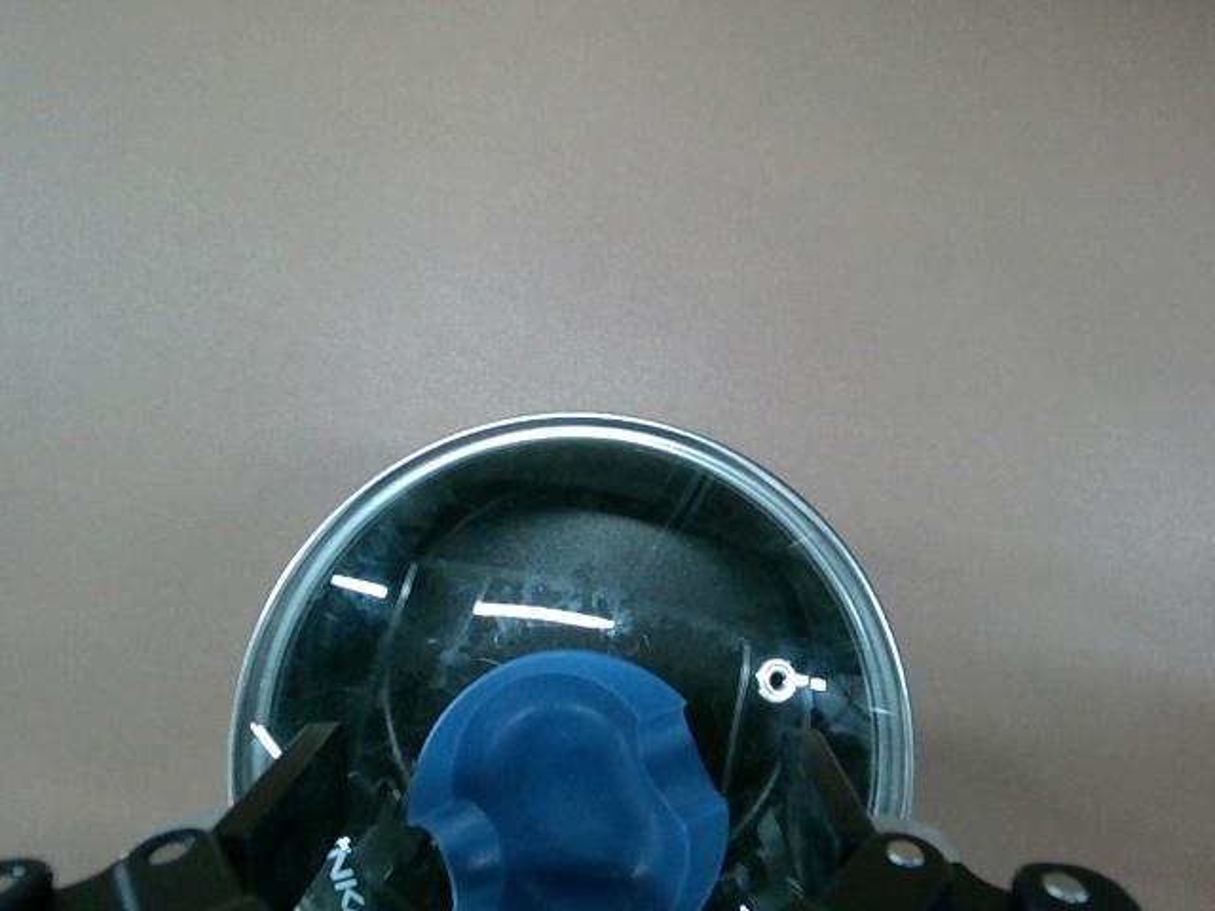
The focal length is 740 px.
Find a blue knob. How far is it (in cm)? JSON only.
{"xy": [562, 792], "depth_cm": 14.4}
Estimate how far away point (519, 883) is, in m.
0.140
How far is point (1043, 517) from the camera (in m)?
0.281
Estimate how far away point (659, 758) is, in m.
0.145
